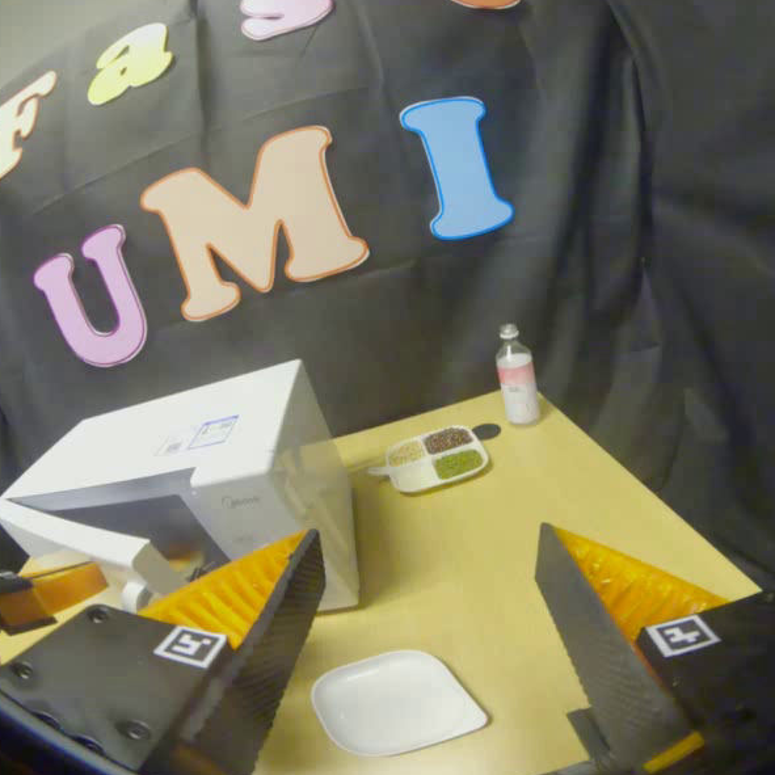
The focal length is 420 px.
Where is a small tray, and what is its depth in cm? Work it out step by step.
Pixel: (437, 457)
Endpoints: (386, 475), (483, 445)
Size in pixels = sqrt((483 - 386)^2 + (475 - 445)^2) = 102 px
Physical size ≈ 16.2 cm
Distance = focal length * physical size / size in pixels = 420 * 16.2 / 102 = 66.7 cm
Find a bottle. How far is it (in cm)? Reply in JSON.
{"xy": [517, 375], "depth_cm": 66.1}
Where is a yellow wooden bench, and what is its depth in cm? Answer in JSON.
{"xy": [487, 561], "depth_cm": 43.0}
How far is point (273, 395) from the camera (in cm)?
45.5
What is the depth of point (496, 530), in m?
0.48
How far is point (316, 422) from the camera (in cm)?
54.5
